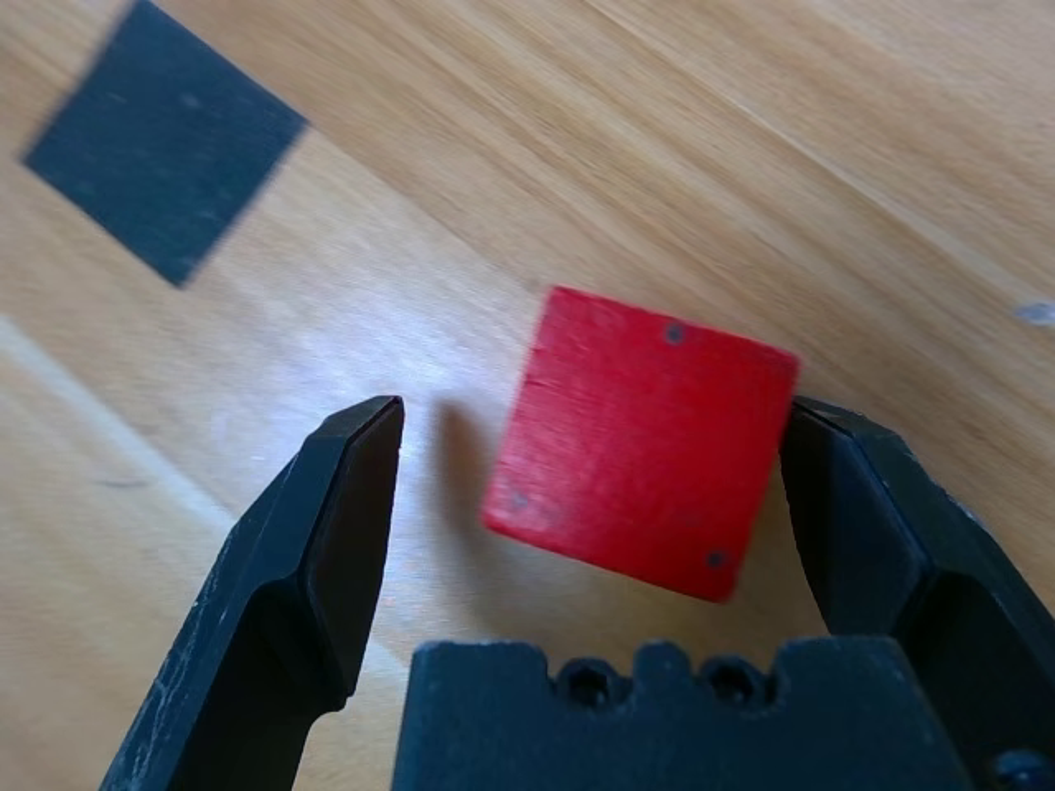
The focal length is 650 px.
Find the distance between the red block and the camera. Report lengths in inches. Round it. about 4 inches
